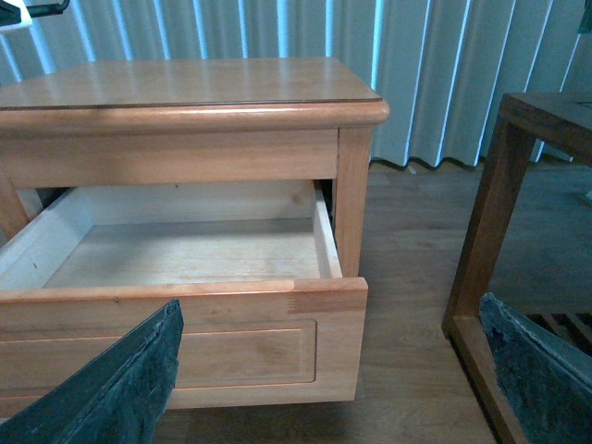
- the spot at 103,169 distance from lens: 41.1 cm
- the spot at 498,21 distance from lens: 120.8 cm
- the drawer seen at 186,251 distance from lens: 49.5 cm
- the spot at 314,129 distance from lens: 39.8 cm
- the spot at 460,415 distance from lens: 60.3 cm
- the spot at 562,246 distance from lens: 101.2 cm
